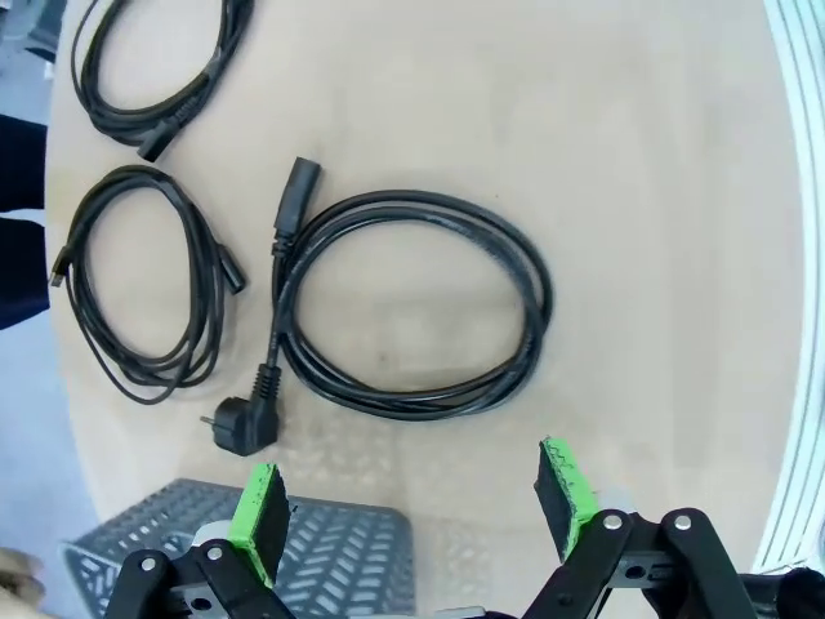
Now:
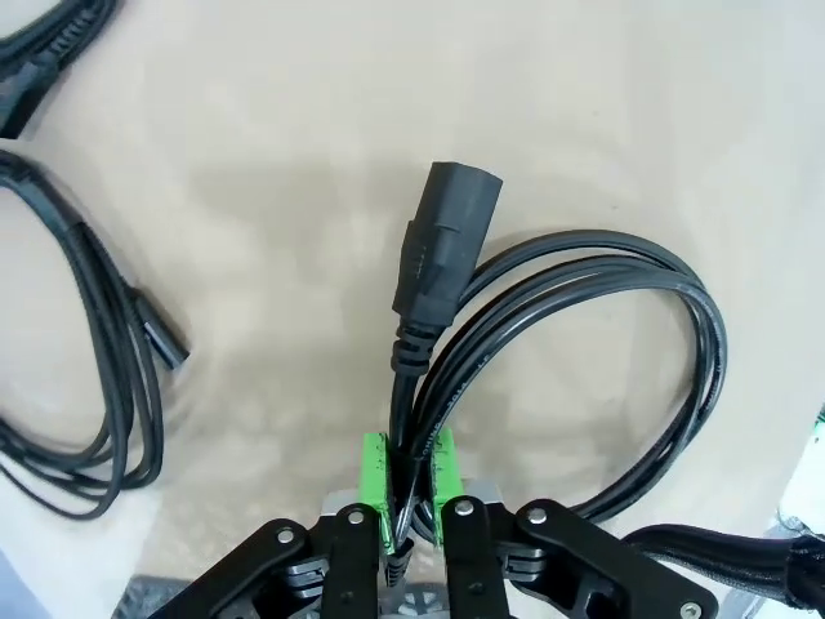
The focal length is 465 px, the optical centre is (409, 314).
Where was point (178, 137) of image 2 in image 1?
[249, 161]
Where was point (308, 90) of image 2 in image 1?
[316, 134]
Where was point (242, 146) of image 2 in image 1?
[282, 165]
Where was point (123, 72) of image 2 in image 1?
[221, 126]
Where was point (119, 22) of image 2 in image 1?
[219, 98]
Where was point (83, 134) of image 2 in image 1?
[198, 159]
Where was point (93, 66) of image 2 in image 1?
[205, 122]
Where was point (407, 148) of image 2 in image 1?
[369, 162]
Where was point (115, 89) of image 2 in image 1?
[217, 135]
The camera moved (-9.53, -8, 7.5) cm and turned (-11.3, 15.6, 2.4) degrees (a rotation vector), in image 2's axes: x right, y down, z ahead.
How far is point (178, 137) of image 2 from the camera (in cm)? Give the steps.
Same point in image 1: (249, 161)
Lens distortion: too large to triangulate
Depth ≈ 13.9 cm
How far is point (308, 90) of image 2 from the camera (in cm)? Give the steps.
Same point in image 1: (316, 134)
Lens distortion: too large to triangulate
Depth ≈ 14.0 cm
